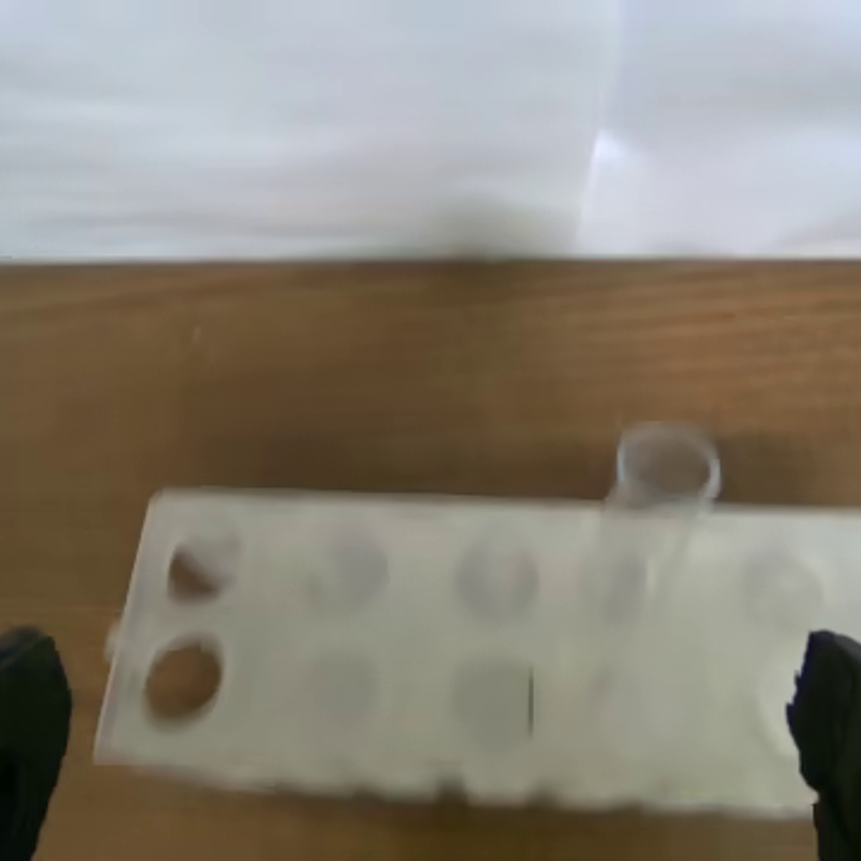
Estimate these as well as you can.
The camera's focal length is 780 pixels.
Question: How far left or right should I steer the arm to line up with the rack at pixel 381,682? Report lengths in centimetres.
Answer: left 1.2 cm

Question: The rack at pixel 381,682: how far in front of the fingers, along the direction the hand points? Report lengths in centimetres.
Answer: 3.4 cm

